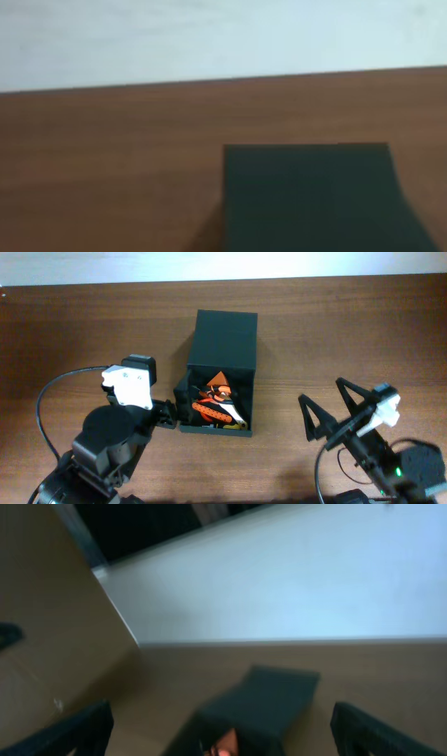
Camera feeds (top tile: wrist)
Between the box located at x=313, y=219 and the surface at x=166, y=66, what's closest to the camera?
The box located at x=313, y=219

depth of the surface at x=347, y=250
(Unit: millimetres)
483 mm

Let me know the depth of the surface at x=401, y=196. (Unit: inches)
22.9 in

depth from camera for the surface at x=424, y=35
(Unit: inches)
28.1 in

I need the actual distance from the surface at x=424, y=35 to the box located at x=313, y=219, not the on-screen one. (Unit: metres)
0.339 m

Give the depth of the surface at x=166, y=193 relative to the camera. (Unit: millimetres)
603 mm

